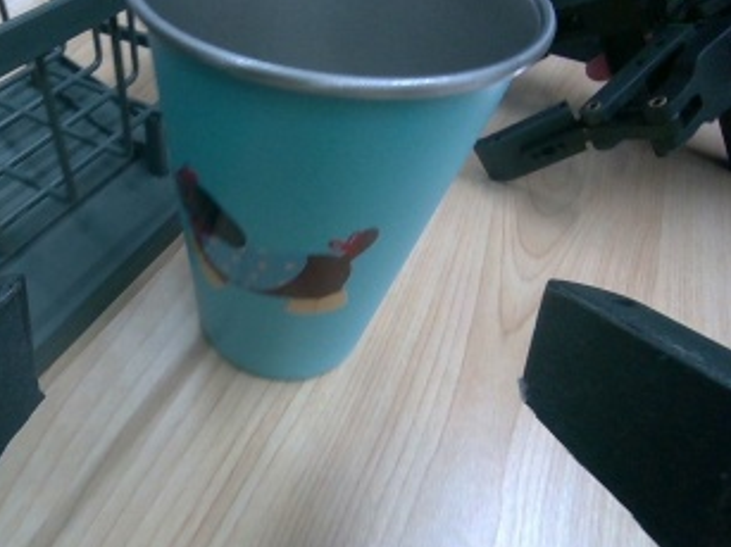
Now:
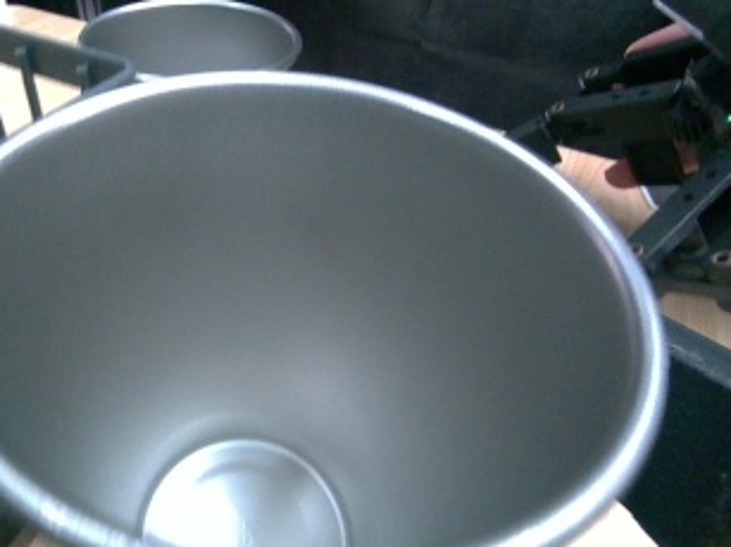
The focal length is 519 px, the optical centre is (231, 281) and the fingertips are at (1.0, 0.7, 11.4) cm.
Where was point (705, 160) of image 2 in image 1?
[658, 33]
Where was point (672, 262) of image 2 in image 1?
[623, 115]
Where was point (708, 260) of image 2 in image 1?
[646, 104]
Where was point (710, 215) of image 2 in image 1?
[656, 78]
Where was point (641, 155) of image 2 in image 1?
[615, 44]
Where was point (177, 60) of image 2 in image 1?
out of view
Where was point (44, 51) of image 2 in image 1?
out of view
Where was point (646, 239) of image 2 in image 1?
[603, 96]
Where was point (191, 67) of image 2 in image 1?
out of view
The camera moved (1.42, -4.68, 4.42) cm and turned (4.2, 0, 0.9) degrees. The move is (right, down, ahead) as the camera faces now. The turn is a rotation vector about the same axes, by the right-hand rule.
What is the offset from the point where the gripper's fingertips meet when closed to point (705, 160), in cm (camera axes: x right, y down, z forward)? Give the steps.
In image 1: (658, 33)
Lens distortion: small
Without the rotation = (658, 33) rotated by (-4.2, 0, -0.9) degrees = (641, 72)
Shift in y = 72 - 160 = -88 px
Pixels from centre = 72 - 281 = -209 px
Depth = (focal length * move down - pixels from centre * move ahead) / shift = (519 * (-4.68) - (-209) * 4.42) / (-88) = (-2428.92 - (-923.78)) / (-88) = -1505.14 / (-88) = 17.1 cm
Right of the camera ≈ 15.8 cm
Down from the camera ≈ -4.1 cm
From the fingertips = (right, down, depth) - fingertips = (15.8, -4.1, 17.1) - (1.0, 0.7, 11.4) = (14.8, -4.8, 5.7) cm
Between the fingers? no
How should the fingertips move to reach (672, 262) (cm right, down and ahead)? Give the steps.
In image 1: (623, 115)
Lens distortion: small
Without the rotation = (623, 115) rotated by (-4.2, 0, -0.9) degrees = (613, 150)
Shift in y = 150 - 262 = -112 px
Pixels from centre = 150 - 281 = -131 px
Depth = (focal length * move down - pixels from centre * move ahead) / shift = (519 * (-4.68) - (-131) * 4.42) / (-112) = (-2428.92 - (-579.02)) / (-112) = -1849.9 / (-112) = 16.5 cm
Right of the camera ≈ 14.2 cm
Down from the camera ≈ -0.6 cm
From the fingertips = (right, down, depth) - fingertips = (14.2, -0.6, 16.5) - (1.0, 0.7, 11.4) = (13.2, -1.3, 5.1) cm
Between the fingers? no
